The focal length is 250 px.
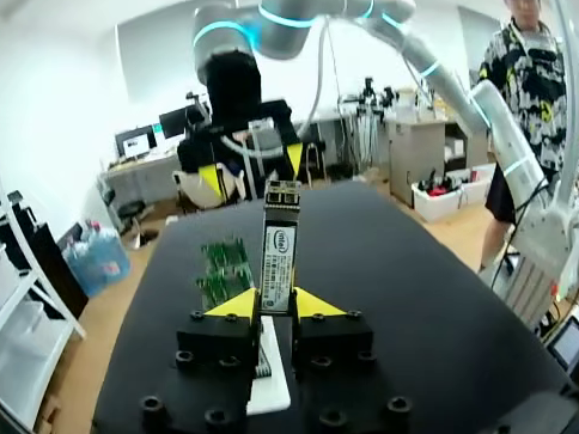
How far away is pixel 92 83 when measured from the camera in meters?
2.036

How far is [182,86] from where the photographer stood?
2587 mm

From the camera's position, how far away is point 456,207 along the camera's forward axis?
5.882 feet

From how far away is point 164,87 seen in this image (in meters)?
2.554

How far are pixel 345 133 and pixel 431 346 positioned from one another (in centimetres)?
267.1

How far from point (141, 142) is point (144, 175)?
0.505 m

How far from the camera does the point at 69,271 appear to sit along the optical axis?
4.271ft

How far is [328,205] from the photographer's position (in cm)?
72.7

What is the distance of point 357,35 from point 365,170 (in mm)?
1741

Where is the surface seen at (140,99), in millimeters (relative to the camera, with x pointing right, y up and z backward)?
(-1900, 1474, -2554)

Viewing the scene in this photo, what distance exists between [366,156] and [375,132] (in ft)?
1.561

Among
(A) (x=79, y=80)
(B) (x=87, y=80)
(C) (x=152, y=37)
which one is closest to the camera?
(A) (x=79, y=80)

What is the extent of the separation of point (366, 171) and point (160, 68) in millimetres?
2844

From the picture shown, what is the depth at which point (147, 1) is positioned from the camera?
1787 mm

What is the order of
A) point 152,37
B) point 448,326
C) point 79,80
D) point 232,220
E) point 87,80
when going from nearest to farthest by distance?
point 448,326 → point 232,220 → point 79,80 → point 87,80 → point 152,37

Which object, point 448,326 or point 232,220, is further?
point 232,220

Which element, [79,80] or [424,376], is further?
[79,80]

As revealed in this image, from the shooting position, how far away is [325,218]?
66.7cm

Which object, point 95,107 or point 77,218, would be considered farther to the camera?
point 95,107

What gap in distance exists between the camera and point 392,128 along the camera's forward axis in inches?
77.43

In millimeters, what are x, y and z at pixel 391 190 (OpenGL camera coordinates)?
(1014, 244, -2340)

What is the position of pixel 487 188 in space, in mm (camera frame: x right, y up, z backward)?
(1864, 217, -1813)

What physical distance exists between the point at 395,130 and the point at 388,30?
5.294 ft
